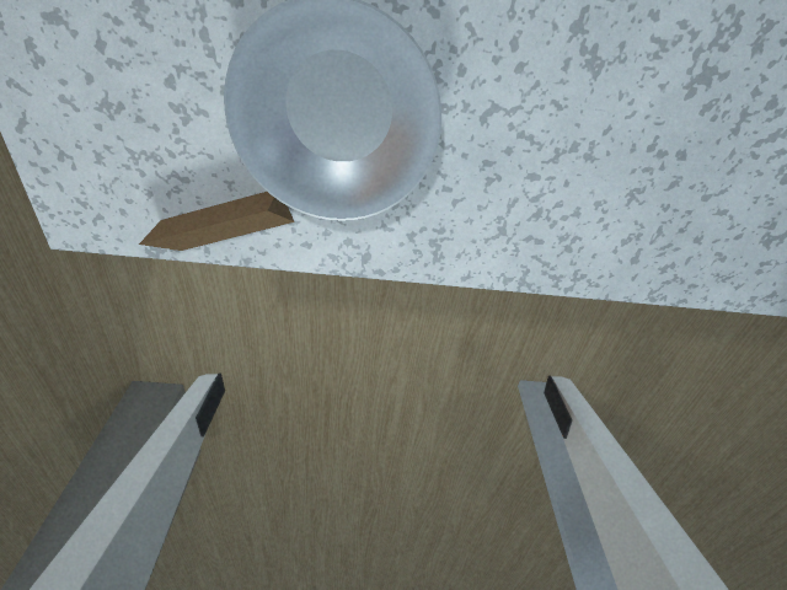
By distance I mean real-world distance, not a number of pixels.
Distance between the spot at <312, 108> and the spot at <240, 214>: 9.7 cm
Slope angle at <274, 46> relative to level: 43 deg
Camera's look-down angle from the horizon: 53 deg
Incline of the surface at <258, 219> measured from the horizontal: 51 deg
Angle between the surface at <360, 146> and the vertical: 90 deg
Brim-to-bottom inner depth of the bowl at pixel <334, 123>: 3.5 cm
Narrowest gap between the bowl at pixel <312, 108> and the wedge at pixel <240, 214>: 1.1 cm
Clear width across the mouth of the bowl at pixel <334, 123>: 14.3 cm
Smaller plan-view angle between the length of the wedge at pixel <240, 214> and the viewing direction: 74 deg
